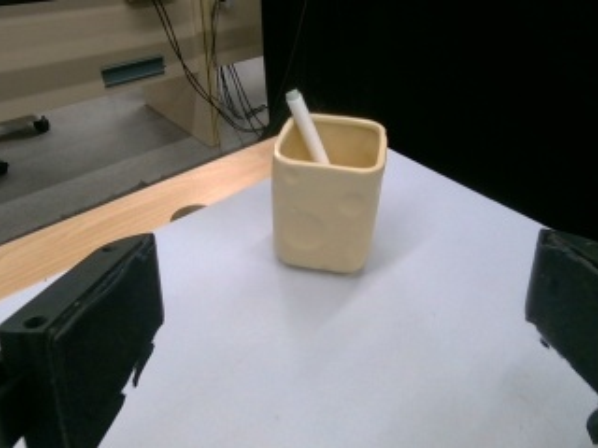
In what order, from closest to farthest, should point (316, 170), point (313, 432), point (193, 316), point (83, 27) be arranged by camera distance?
point (313, 432) → point (316, 170) → point (193, 316) → point (83, 27)

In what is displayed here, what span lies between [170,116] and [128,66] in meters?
0.540

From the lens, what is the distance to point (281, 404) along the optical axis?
263 mm

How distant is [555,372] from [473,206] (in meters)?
0.194

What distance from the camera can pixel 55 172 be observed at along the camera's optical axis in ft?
5.036

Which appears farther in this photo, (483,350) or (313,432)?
(483,350)

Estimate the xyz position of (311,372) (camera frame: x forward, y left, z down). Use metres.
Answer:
(0.281, -0.009, 0.103)

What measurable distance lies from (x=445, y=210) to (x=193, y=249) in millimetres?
261

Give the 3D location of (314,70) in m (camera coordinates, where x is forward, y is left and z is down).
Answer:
(1.339, -0.053, -0.510)

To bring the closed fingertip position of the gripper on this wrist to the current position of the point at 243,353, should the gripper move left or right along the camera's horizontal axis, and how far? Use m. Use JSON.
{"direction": "left", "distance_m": 0.050}

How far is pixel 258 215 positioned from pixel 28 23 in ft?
3.624

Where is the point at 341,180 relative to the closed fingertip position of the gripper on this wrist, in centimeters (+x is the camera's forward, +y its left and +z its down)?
(16.9, -1.9, -3.8)

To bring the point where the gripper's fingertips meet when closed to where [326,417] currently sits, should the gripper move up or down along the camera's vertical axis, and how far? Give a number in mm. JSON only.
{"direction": "down", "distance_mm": 116}

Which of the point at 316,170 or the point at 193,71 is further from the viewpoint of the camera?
the point at 193,71

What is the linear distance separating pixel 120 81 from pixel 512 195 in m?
1.259

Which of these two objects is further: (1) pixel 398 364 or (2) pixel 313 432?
(1) pixel 398 364

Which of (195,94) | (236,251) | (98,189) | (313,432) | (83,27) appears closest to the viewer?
(313,432)

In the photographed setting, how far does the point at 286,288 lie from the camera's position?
13.33 inches

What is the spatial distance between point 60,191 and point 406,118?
4.010 feet

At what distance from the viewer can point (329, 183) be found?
28.6cm

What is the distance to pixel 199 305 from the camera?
32.2 centimetres

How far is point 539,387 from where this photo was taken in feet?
0.909

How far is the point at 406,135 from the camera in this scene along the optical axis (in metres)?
1.301

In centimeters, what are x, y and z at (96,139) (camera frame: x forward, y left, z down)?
(174.0, 87.0, -36.5)

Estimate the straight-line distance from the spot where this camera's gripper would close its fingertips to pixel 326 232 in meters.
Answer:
0.203

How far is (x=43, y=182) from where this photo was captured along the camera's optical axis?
58.69 inches

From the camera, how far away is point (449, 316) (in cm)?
32.2
